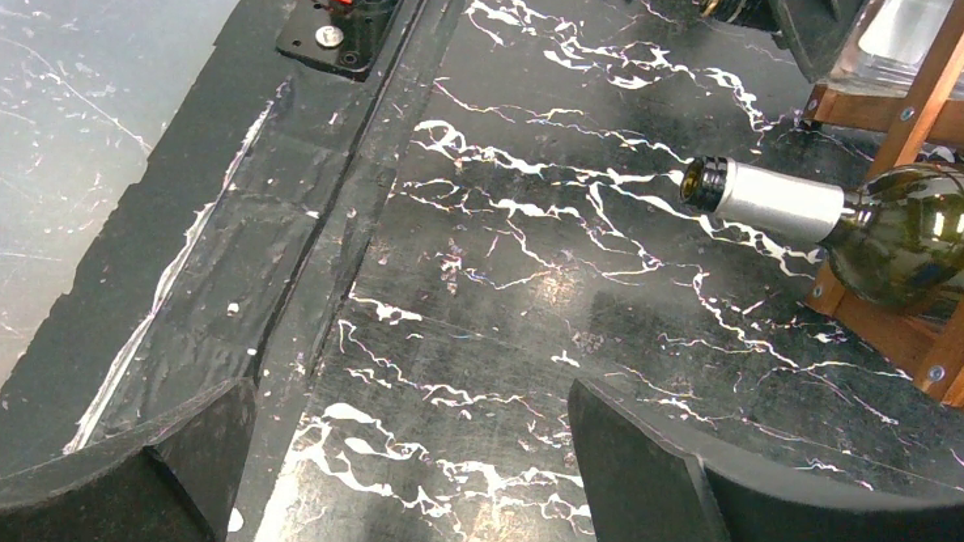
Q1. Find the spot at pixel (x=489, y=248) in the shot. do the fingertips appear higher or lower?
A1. Lower

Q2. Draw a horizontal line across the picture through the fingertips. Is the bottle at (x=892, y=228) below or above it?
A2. Above

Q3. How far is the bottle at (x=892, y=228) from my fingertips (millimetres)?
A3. Around 261mm

